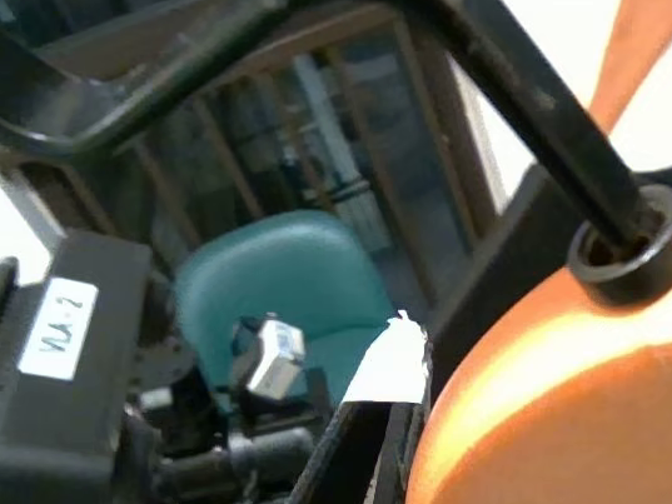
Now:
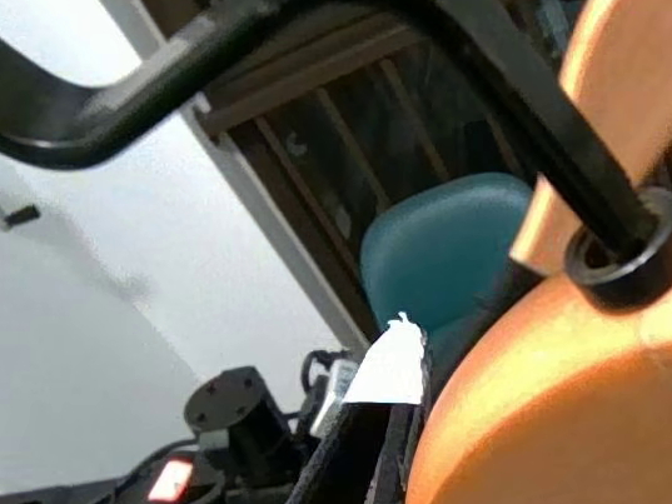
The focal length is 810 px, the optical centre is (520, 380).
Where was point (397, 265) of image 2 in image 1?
[215, 299]
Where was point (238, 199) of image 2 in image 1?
[35, 237]
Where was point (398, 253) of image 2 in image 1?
[216, 287]
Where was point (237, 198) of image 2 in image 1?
[33, 235]
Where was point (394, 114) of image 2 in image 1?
[204, 153]
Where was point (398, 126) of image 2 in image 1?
[208, 165]
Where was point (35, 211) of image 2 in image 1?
out of view
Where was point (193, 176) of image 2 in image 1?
out of view
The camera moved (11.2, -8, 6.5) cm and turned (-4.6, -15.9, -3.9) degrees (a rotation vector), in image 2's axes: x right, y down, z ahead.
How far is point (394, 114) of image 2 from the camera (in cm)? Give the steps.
Match in image 1: (204, 153)
Lens distortion: small
Corrected for the turn = (204, 153) rotated by (4.6, 15.9, 3.9) degrees = (456, 85)
Shift in x = 456 - 394 = 62 px
Pixels from centre = 456 - 520 = -64 px
Depth = (focal length * move right - pixels from centre * move ahead) / shift = (810 * 11.2 - (-64) * 6.5) / 62 = (9072 - (-416)) / 62 = 9488 / 62 = 153.0 cm
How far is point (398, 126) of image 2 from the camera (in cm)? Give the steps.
Match in image 1: (208, 165)
Lens distortion: small
Corrected for the turn = (208, 165) rotated by (4.6, 15.9, 3.9) degrees = (459, 96)
Shift in x = 459 - 398 = 61 px
Pixels from centre = 459 - 520 = -61 px
Depth = (focal length * move right - pixels from centre * move ahead) / shift = (810 * 11.2 - (-61) * 6.5) / 61 = (9072 - (-396.5)) / 61 = 9468.5 / 61 = 155.2 cm
